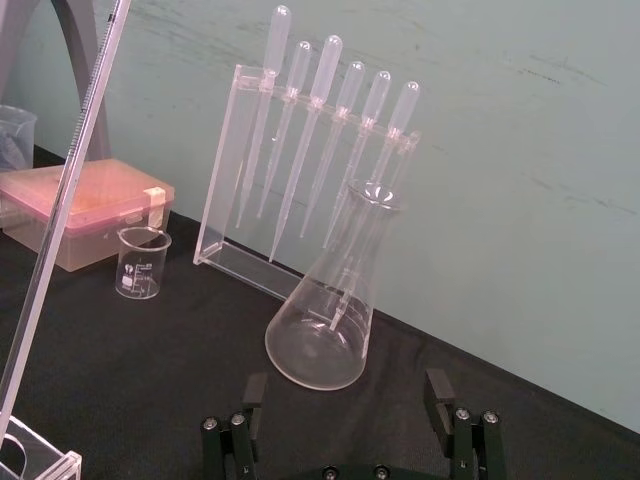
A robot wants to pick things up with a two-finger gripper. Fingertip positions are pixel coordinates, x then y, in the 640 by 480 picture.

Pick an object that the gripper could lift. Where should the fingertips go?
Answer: [[100, 264], [180, 271]]

